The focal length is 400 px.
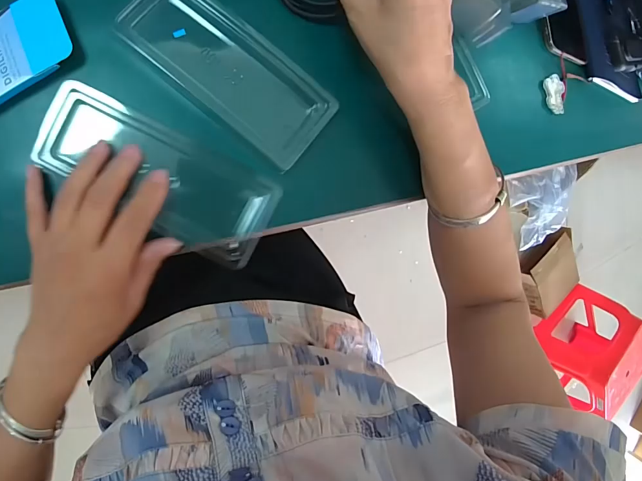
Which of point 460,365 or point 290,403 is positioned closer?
point 290,403

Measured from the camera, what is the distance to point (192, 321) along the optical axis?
1.189 ft

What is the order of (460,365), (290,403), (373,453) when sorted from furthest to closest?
(460,365) > (290,403) > (373,453)

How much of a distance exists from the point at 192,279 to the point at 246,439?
0.215m

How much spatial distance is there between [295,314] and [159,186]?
0.699 ft

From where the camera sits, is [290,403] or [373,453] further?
[290,403]

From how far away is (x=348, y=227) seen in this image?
1.117 meters

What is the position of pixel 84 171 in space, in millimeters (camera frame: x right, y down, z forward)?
(-139, -41, 204)

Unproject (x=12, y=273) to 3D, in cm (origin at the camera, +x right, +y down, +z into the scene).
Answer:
(-21.9, 2.7, 22.3)

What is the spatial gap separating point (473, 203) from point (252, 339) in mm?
232

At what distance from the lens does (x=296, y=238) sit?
517 millimetres

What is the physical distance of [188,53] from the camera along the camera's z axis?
238mm

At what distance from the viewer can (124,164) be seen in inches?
8.71

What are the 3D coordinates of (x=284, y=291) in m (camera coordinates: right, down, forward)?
(-0.037, 0.053, 0.413)

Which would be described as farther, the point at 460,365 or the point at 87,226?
the point at 460,365

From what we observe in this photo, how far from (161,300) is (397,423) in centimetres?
27.5

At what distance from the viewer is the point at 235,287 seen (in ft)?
1.307

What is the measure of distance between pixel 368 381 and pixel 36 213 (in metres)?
0.238

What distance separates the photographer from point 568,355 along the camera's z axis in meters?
1.314

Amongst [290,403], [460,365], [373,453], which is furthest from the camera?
[460,365]

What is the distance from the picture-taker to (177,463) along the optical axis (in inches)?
7.52

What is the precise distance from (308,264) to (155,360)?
8.52 inches

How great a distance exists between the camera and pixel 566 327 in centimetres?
148.7
